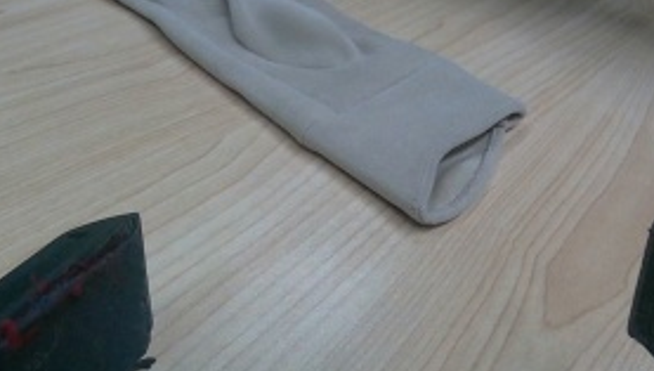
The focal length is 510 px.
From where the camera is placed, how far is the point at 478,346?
137 millimetres

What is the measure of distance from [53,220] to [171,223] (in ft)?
0.12

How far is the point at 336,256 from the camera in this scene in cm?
15.8

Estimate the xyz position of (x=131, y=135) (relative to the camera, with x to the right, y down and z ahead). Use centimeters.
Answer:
(-7.3, -1.8, 19.6)

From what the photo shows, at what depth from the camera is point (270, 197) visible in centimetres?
17.6

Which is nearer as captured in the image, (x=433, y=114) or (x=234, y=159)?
(x=234, y=159)

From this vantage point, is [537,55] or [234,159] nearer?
[234,159]

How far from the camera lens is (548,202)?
0.18 meters

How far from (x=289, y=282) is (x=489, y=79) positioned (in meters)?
0.15

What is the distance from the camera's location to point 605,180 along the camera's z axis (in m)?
0.20

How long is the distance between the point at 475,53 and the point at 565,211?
0.12 meters

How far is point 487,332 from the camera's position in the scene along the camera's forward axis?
140mm

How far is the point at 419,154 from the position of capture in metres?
0.20

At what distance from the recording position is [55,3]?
0.28 meters

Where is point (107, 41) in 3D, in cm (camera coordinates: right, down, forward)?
(-10.3, -6.7, 24.9)

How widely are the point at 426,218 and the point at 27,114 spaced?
0.513ft

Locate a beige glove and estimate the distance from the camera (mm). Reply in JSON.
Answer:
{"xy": [315, 67], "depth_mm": 243}

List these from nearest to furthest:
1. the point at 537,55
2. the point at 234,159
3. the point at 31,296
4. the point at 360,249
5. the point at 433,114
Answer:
the point at 31,296, the point at 360,249, the point at 234,159, the point at 433,114, the point at 537,55
